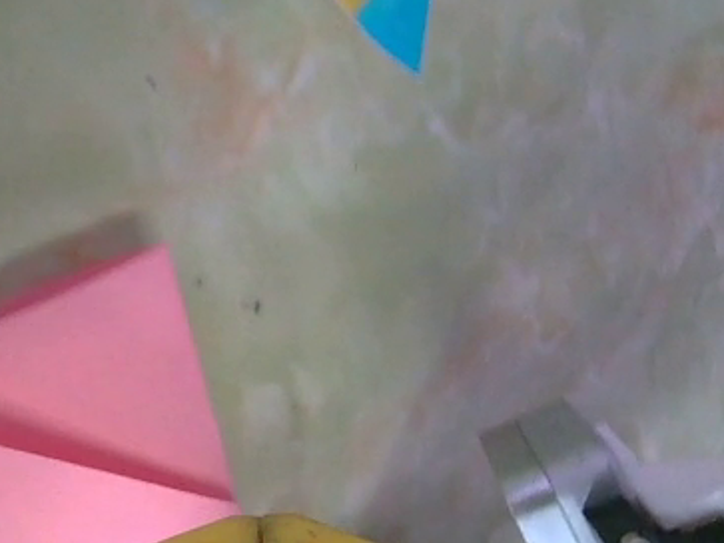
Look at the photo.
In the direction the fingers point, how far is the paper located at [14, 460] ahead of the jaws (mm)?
37 millimeters.
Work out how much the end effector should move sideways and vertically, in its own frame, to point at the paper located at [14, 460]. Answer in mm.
45 millimeters to the left, 29 millimeters down.
